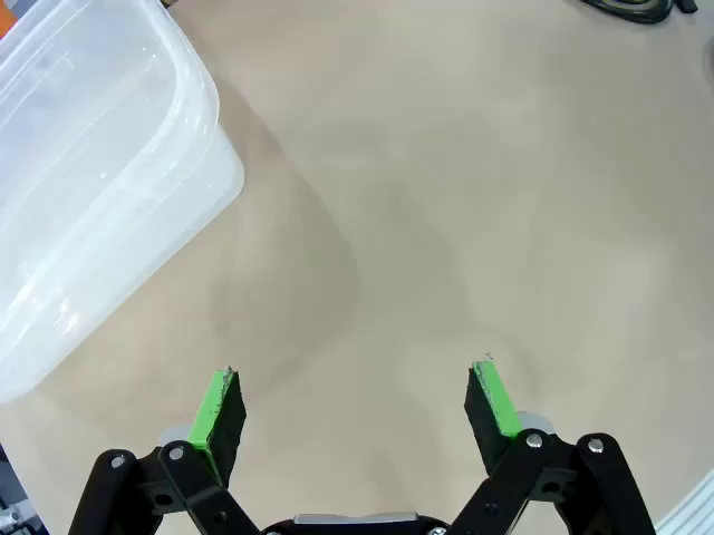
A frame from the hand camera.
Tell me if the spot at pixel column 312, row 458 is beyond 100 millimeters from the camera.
yes

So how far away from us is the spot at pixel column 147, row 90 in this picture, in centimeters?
Depth: 27.5 centimeters.

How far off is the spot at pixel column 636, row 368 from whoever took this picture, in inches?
It's 8.7 inches away.

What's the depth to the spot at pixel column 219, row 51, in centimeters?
Roughly 27.8 centimeters.

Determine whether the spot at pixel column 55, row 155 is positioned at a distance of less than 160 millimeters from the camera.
no

